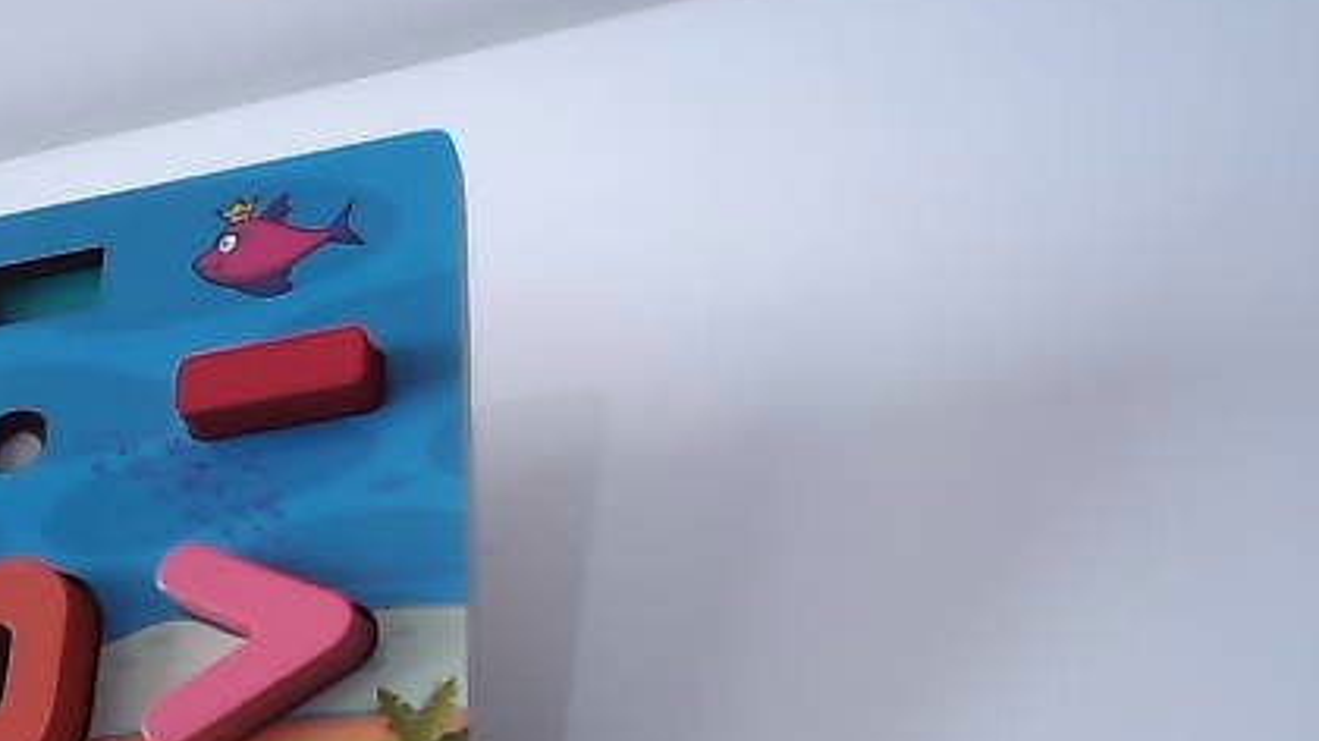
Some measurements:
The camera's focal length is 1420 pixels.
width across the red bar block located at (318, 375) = 1.4 centimetres.
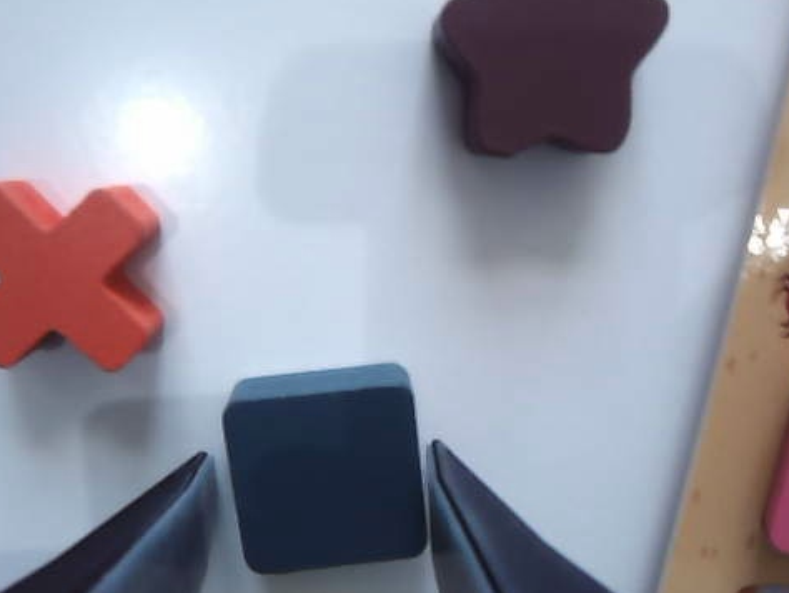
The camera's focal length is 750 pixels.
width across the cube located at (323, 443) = 2.9 centimetres.
